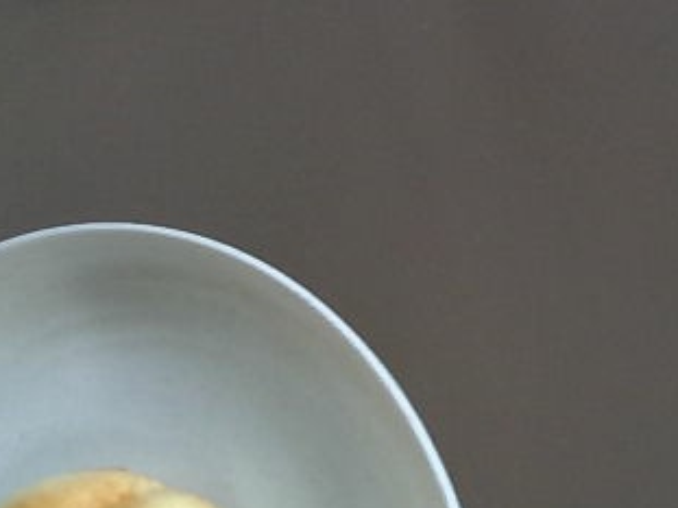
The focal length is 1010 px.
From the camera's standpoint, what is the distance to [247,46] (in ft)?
1.43

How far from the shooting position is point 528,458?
14.52 inches

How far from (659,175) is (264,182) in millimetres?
162

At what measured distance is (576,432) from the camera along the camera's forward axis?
364mm

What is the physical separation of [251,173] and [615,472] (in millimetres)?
190

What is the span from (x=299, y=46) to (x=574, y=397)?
18.2 centimetres

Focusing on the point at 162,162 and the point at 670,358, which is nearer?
the point at 670,358

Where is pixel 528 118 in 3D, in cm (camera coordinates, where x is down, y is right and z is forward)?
(-5.1, 7.1, 37.5)

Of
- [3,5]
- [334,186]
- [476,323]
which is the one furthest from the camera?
[3,5]

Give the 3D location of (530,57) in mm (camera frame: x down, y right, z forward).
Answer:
(-74, 72, 375)

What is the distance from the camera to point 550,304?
369mm

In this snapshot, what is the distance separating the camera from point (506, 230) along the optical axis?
378 mm

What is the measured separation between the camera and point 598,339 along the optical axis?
361mm

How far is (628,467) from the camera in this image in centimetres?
35.5

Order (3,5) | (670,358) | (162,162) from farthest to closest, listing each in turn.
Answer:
(3,5), (162,162), (670,358)

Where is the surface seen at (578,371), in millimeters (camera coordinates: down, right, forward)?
(44, 88, 364)

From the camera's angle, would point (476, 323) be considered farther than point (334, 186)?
No

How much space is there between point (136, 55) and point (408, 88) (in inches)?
5.28

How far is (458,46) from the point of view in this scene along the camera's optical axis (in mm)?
389

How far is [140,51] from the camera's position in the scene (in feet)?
1.51

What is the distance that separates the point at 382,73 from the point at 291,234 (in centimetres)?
7.5

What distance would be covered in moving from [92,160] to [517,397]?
0.723 ft
